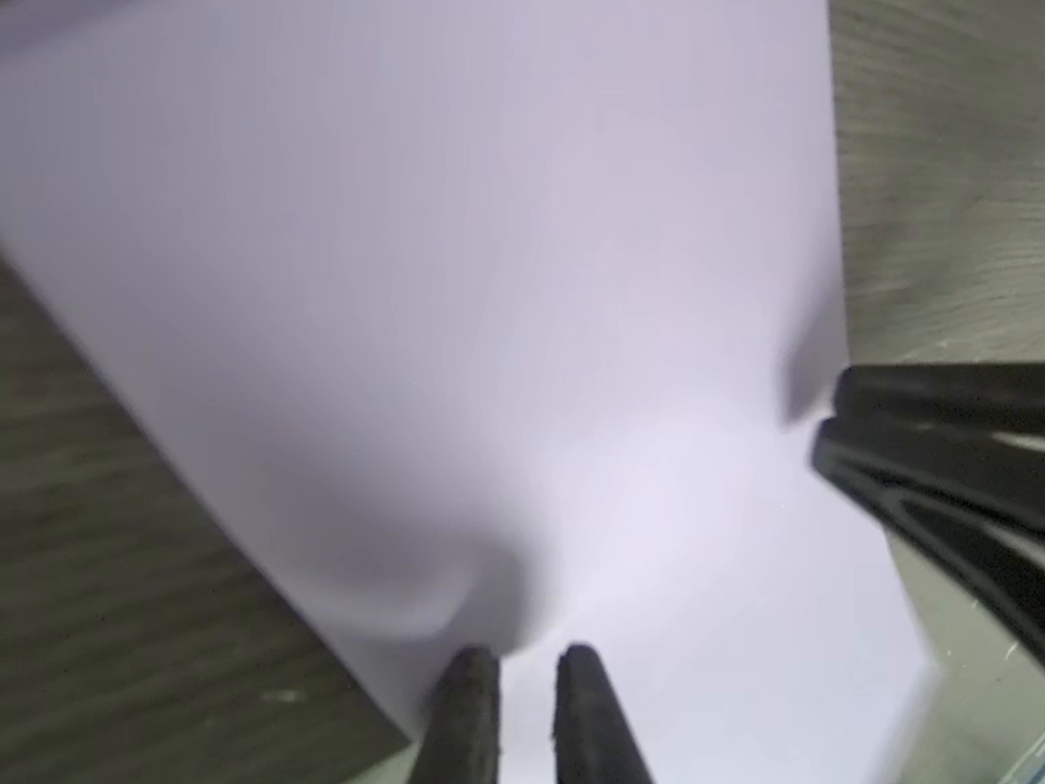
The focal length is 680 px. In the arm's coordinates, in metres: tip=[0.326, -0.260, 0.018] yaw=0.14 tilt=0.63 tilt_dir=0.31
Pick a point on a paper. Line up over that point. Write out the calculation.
Paper: at (393, 154)
Spot straight below the gripper: (493, 668)
Gap right in the picture: about -0.011 m
Gap up in the picture: about 0.070 m
Picture right, in the arm's axes = (cos(yaw), sin(yaw)) = (cos(0.14), sin(0.14)) = (0.990, 0.140)
Picture up, in the arm's axes = (-sin(yaw), cos(yaw)) = (-0.140, 0.990)
Move = gap right * picture right + gap up * picture up = -0.011 * (0.990, 0.140) + 0.070 * (-0.140, 0.990) = (-0.021, 0.068) m
New position = tip + move = (0.326, -0.260) + (-0.021, 0.068) = (0.305, -0.192) m
Length of the move = sqrt((-0.021)^2 + 0.068^2) = 0.071 m
Lined up already (within 0.02 m)? 0.071 >= 0.02, so no
